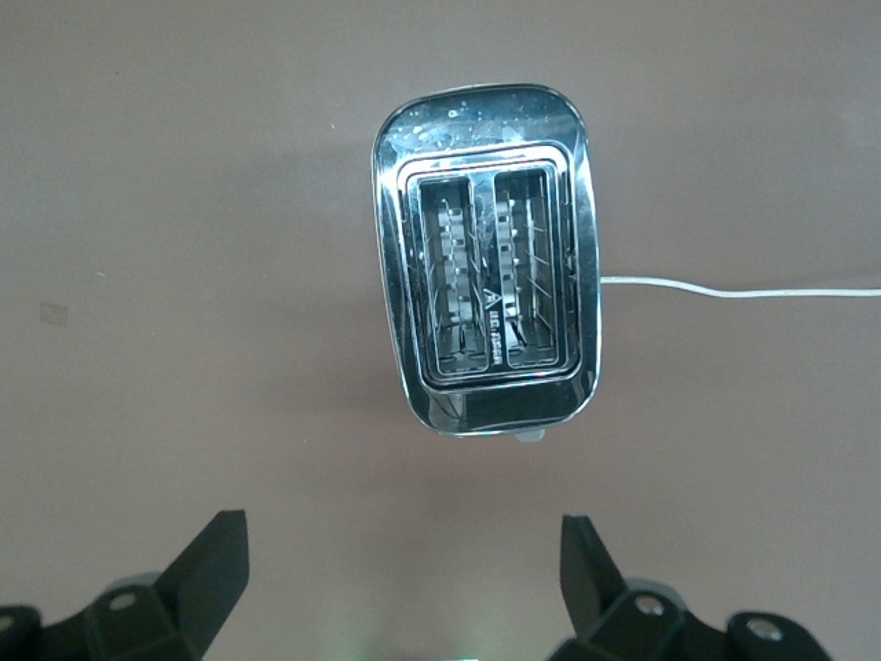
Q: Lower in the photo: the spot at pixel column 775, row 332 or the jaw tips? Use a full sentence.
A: In the photo, the jaw tips appear lower than the spot at pixel column 775, row 332.
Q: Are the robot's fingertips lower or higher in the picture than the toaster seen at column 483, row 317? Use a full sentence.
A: In the picture, the robot's fingertips appear lower than the toaster seen at column 483, row 317.
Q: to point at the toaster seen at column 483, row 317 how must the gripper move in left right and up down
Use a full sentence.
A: The planar move that aligns the end effector with the toaster is 1.7 inches right and 1.7 inches up.
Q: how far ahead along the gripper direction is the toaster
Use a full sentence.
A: Moving straight along its axis, the tool tip reaches the level of the toaster after 9.1 inches.
